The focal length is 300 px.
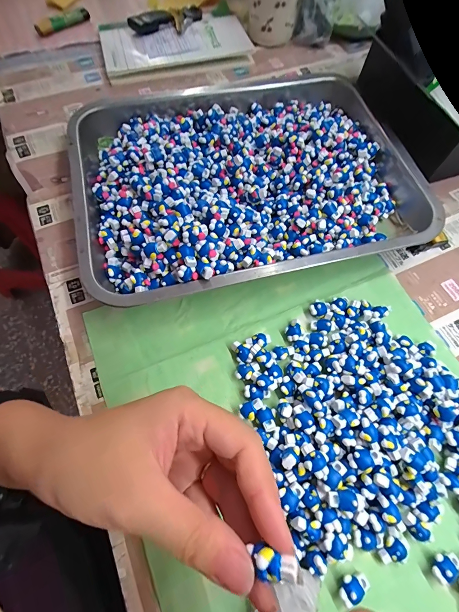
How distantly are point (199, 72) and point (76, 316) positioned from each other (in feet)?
1.16

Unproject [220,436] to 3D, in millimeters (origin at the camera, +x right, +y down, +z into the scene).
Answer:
(-4, 60, 139)

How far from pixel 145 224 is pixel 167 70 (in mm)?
280

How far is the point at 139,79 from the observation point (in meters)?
0.40

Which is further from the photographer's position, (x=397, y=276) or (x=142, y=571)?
(x=397, y=276)

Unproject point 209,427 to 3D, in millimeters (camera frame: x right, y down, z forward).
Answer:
(-9, 57, 142)

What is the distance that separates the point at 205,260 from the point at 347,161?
0.20m

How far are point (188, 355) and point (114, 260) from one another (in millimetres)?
109

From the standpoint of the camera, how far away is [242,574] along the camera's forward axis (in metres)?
0.12

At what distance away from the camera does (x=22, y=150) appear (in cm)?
35.4

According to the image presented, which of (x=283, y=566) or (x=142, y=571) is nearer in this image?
(x=283, y=566)

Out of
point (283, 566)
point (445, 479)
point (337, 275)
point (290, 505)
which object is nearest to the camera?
point (283, 566)

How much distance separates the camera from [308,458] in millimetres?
213

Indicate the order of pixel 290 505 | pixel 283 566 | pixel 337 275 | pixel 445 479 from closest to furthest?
pixel 283 566 → pixel 290 505 → pixel 445 479 → pixel 337 275

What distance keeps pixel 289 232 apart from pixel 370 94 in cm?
24.6

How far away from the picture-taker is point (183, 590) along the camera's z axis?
0.678 feet

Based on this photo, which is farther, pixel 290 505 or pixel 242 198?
pixel 242 198

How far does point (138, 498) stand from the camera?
127 millimetres

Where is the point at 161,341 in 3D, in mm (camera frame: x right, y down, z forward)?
(-61, 32, 273)

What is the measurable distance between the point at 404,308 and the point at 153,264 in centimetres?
24.3

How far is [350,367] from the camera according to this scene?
24.8cm

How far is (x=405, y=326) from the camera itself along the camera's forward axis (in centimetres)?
28.6

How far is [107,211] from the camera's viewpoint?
0.29m
